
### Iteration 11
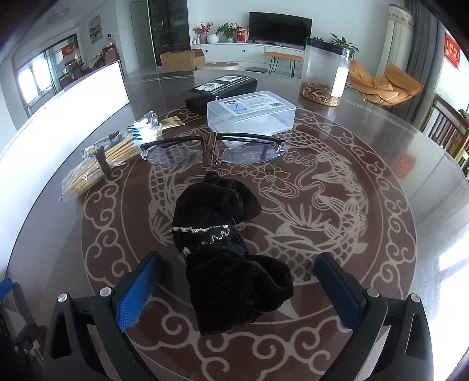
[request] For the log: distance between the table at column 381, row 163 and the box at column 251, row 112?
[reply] ~17.6 cm
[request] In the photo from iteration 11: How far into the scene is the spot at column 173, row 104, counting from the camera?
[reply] ~25.3 cm

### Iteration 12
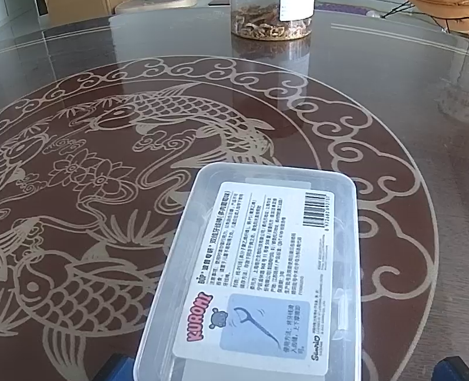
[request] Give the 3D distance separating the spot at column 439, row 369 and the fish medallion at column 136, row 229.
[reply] ~13.5 cm
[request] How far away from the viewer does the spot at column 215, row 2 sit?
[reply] ~242.9 cm
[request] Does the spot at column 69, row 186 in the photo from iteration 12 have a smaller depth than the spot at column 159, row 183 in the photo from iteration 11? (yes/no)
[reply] no
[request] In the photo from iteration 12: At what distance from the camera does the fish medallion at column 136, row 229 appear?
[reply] ~16.1 cm
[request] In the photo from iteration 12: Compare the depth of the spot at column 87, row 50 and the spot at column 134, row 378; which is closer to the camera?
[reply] the spot at column 134, row 378
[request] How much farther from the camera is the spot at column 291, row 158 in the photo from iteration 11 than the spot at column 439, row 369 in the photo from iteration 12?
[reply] 8.2 cm
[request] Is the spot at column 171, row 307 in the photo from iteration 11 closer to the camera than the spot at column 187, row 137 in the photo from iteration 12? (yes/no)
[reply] yes
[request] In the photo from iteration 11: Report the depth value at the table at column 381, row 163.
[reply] ~17.5 cm
